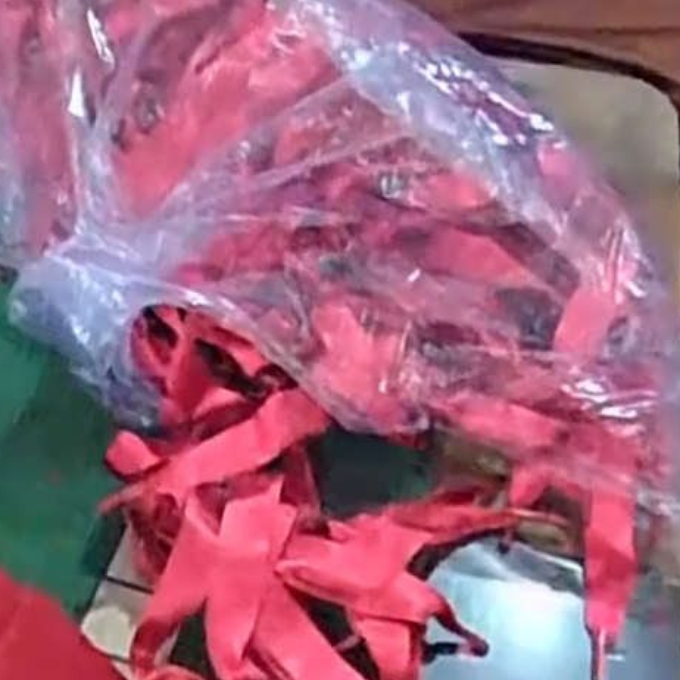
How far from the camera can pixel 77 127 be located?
54.7cm

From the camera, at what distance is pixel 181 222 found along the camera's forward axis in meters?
0.470

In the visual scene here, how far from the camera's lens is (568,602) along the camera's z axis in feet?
1.588

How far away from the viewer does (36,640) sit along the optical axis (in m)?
0.415

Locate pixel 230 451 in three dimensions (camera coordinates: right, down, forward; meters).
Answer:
(-0.045, 0.044, 0.452)

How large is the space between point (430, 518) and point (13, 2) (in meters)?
0.347

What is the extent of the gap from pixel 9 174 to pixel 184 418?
17.1 cm

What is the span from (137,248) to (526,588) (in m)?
0.217

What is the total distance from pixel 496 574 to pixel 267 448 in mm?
112

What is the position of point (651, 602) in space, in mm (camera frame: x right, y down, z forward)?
(128, 107, 483)

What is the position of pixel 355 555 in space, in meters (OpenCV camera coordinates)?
(0.005, 0.085, 0.455)

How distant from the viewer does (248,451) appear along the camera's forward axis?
453 millimetres

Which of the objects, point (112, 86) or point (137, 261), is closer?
point (137, 261)

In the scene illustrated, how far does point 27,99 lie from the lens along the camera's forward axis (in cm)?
56.4

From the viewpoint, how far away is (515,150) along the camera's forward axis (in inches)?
20.65

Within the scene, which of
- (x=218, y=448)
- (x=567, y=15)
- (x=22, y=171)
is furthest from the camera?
(x=567, y=15)

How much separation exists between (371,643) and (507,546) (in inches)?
3.18

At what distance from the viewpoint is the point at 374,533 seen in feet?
1.505

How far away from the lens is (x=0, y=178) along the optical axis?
568 mm

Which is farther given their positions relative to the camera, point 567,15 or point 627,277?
point 567,15

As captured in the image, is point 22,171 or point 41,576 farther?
point 22,171

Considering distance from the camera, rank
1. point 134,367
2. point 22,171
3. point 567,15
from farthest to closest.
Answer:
point 567,15 > point 22,171 > point 134,367

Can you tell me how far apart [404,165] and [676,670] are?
241mm
